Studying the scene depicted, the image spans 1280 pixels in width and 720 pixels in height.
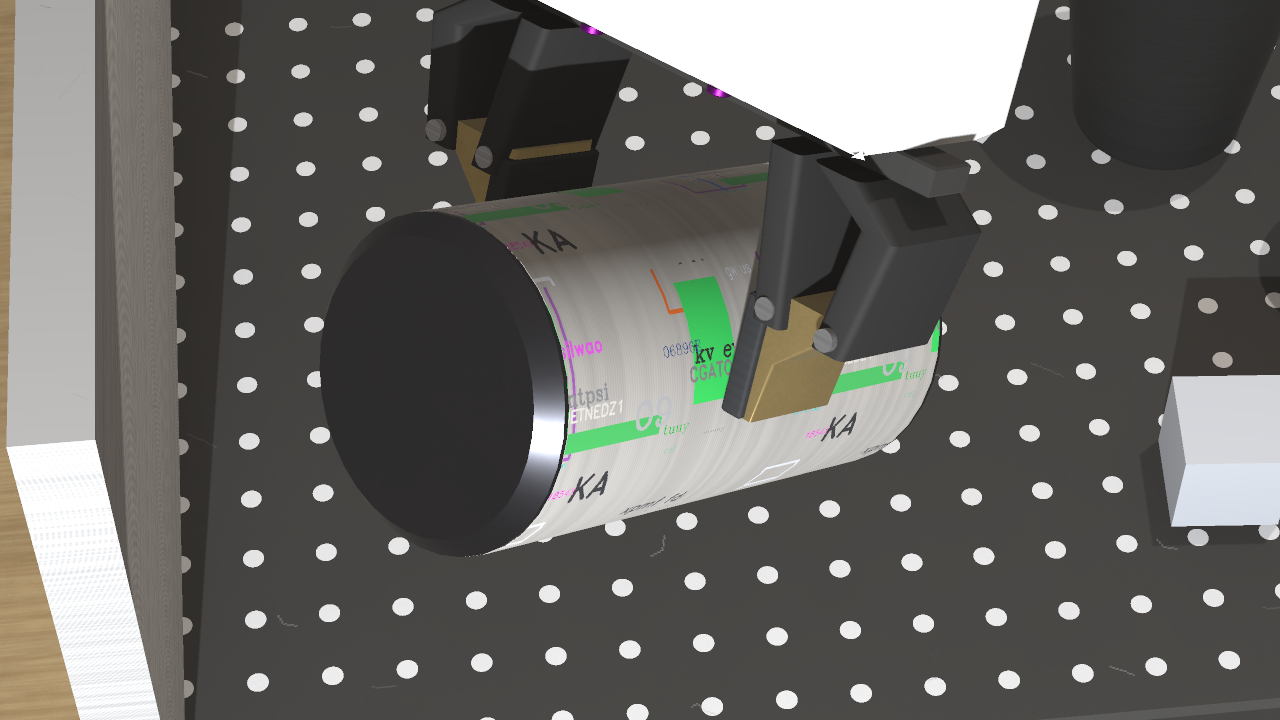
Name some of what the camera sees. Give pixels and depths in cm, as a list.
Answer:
- can (573,364): 57.8 cm

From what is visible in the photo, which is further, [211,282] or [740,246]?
[211,282]

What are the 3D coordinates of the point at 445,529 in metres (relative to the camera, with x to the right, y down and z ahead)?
(-0.037, 0.032, 0.597)

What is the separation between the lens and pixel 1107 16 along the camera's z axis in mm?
956

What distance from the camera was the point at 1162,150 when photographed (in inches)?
39.34

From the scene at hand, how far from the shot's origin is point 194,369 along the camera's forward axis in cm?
96.0

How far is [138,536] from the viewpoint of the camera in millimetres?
798

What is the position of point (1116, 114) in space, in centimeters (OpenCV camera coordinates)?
(14.9, -7.7, 99.2)

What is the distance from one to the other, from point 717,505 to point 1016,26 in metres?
0.362

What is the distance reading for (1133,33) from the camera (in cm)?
95.4

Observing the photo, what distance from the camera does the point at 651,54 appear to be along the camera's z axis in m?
0.603

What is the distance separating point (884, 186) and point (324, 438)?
0.391m

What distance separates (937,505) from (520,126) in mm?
325

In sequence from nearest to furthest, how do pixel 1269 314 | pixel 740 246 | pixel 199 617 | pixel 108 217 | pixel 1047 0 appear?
pixel 740 246
pixel 108 217
pixel 199 617
pixel 1269 314
pixel 1047 0

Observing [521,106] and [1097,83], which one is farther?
[1097,83]

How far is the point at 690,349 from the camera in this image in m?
0.602

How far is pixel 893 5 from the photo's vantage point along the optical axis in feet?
1.831

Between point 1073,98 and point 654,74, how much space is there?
0.446 feet
